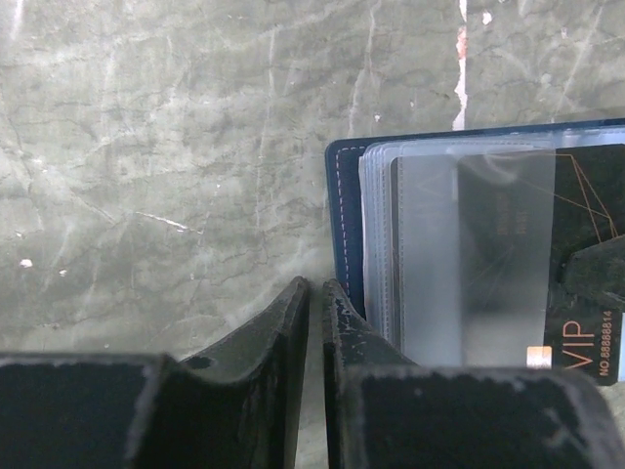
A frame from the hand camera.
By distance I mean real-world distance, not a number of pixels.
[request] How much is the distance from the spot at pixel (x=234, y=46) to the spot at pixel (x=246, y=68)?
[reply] Around 0.8 cm
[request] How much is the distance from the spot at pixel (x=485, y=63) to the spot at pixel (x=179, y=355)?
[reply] Around 15.1 cm
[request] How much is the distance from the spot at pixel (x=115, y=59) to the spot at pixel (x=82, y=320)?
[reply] Around 8.6 cm
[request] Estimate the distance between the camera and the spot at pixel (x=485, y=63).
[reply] Around 14.7 cm
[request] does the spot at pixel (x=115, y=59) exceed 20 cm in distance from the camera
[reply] No
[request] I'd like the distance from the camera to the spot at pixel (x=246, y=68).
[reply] Around 13.7 cm
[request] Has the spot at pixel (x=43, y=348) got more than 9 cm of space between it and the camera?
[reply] Yes
